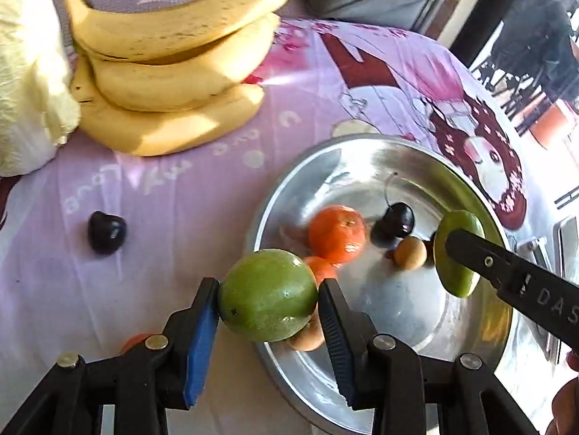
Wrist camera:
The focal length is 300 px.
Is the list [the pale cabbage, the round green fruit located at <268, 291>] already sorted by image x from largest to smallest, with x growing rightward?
no

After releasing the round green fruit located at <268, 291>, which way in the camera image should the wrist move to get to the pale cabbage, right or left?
left

